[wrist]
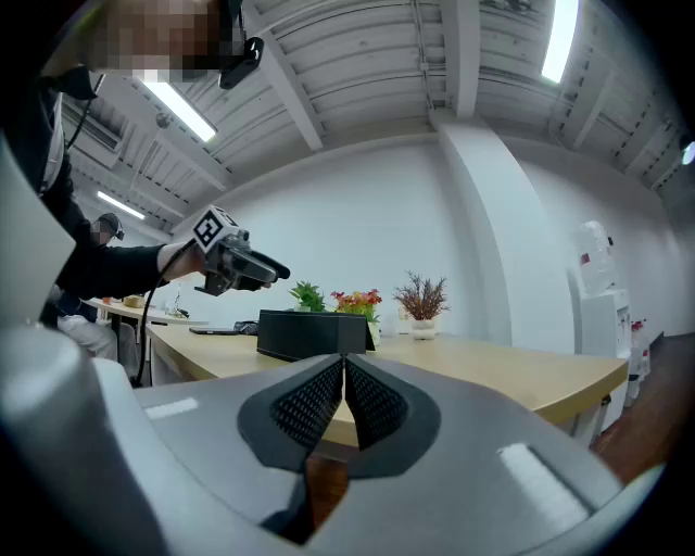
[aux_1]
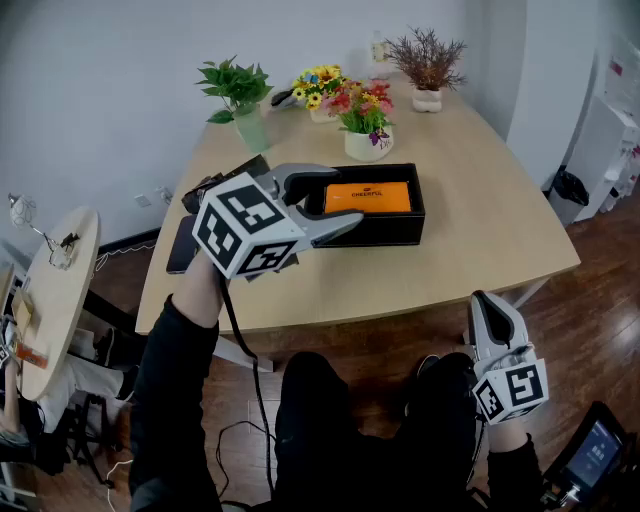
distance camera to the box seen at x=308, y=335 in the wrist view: 0.8 ft.
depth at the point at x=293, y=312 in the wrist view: 0.9 ft.
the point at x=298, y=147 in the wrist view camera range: 5.5 ft.
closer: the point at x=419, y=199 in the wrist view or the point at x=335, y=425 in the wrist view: The point at x=335, y=425 in the wrist view.
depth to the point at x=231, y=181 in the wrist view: 6.4 ft.
